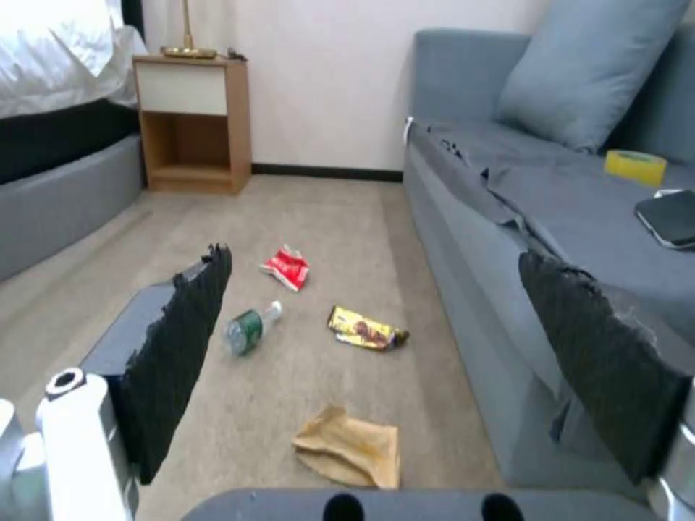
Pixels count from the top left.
what is distance of the packet at pixel (287, 266) to the camera
Use cm.
Answer:
Approx. 107.9 cm.
whats closer to the camera the wrapper at pixel (363, 328) or the paper bag at pixel (352, 447)
Answer:
The paper bag.
Need the closer of the spot at (73, 164) and the bottle at pixel (252, 328) to the camera.
Answer:
The bottle at pixel (252, 328).
Of the spot at (163, 28) and the spot at (469, 291), which lies nearer to the camera?
Answer:
The spot at (469, 291).
Which of the spot at (415, 394) and the spot at (198, 208) is at the greater distance from the camera?
Answer:
The spot at (198, 208).
Given the spot at (611, 486) and the spot at (468, 330), return the one closer to the camera.
Answer:
The spot at (611, 486).
Taking depth into account, what's the distance between the bottle at pixel (252, 328) and the paper bag at pixel (352, 447)? Use cm.
Answer:
Approx. 33.0 cm.
